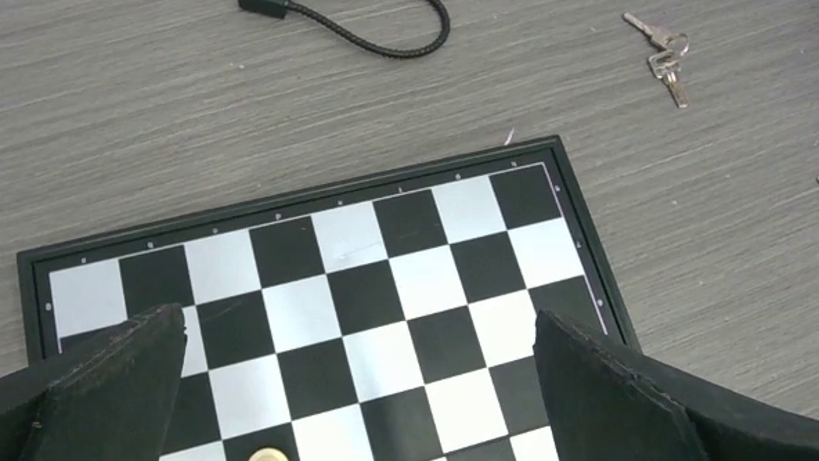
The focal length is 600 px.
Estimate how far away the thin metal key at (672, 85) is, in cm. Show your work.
Real size: about 4.3 cm
Edges: (660, 52), (681, 108)
Size in pixels = sqrt((681 - 660)^2 + (108 - 52)^2) = 60 px
Depth = focal length * real size / size in pixels = 600 * 4.3 / 60 = 43.0 cm
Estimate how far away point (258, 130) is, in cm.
37.2
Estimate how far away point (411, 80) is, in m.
0.391
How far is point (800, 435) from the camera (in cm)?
6.8
